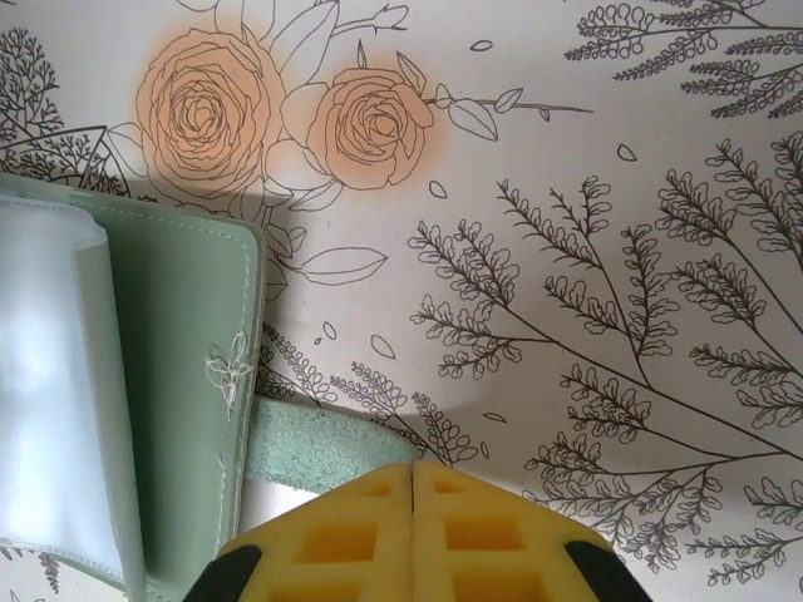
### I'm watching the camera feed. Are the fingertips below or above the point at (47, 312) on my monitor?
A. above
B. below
B.

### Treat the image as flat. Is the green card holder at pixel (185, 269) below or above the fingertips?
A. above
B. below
A.

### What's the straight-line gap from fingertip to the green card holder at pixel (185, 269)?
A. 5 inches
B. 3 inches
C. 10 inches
B.

